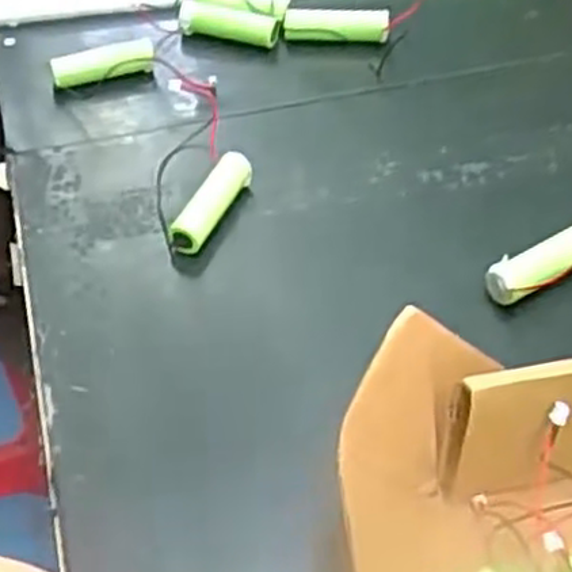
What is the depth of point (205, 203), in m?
0.382
